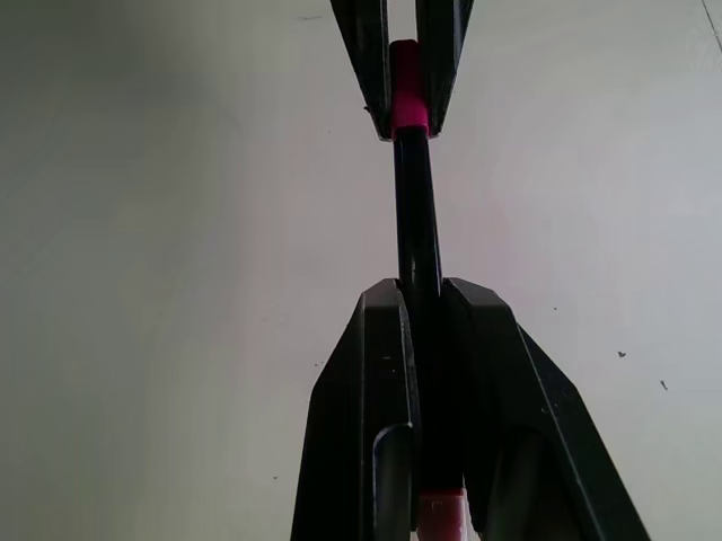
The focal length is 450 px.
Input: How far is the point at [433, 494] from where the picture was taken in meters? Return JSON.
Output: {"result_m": 0.074}
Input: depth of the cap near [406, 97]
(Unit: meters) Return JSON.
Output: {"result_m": 0.105}
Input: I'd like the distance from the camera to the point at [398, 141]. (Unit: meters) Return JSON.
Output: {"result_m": 0.103}
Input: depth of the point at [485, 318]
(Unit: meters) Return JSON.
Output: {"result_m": 0.072}
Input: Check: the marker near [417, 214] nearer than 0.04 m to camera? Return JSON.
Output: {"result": false}
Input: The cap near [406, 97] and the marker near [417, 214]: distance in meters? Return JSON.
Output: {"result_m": 0.030}
